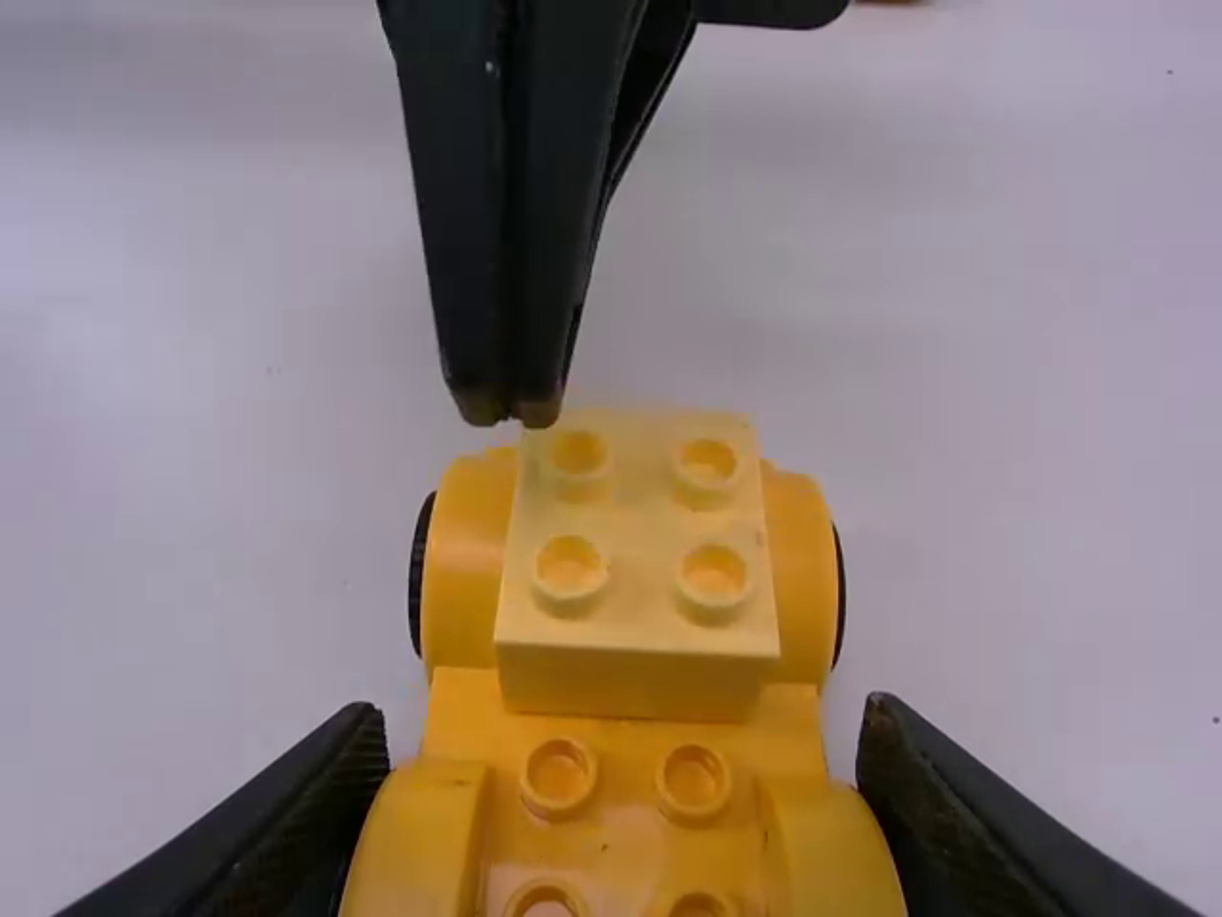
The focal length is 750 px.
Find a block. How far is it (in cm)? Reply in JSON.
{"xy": [638, 602], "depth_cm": 8.5}
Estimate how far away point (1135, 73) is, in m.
0.290
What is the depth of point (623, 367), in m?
0.168
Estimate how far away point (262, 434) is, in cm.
15.2
